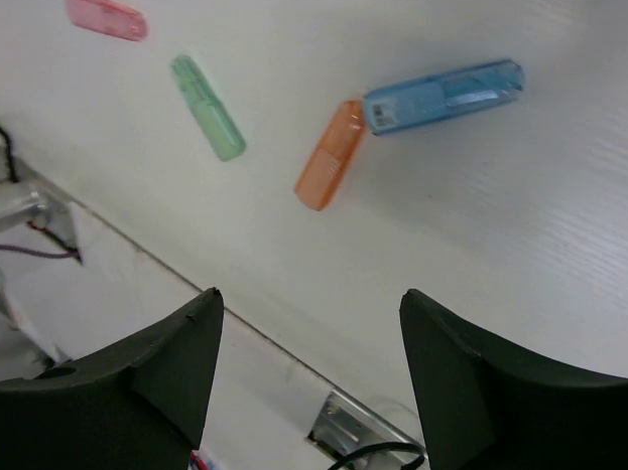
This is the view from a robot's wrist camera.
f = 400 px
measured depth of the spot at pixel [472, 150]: 8.8 inches.
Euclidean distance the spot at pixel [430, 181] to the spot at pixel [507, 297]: 3.6 inches.
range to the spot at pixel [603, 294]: 8.6 inches.
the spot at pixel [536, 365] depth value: 3.0 inches.
